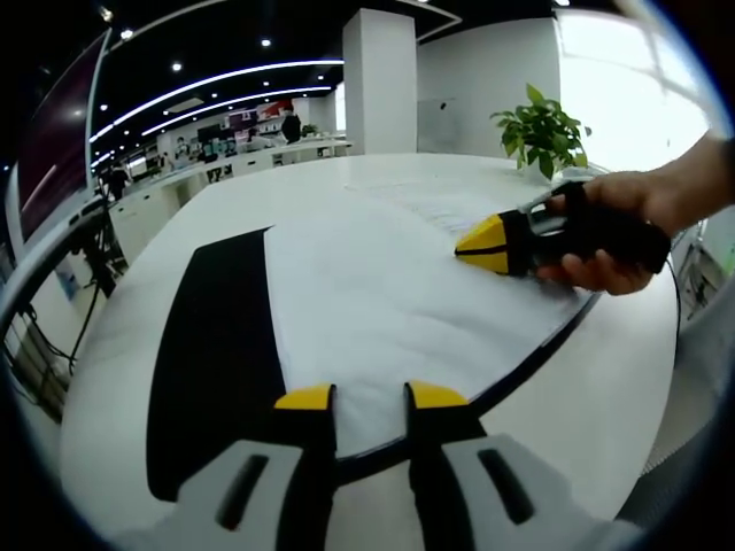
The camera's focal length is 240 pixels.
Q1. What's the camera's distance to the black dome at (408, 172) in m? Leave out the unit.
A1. Not in frame.

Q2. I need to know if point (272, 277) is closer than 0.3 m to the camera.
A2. Yes.

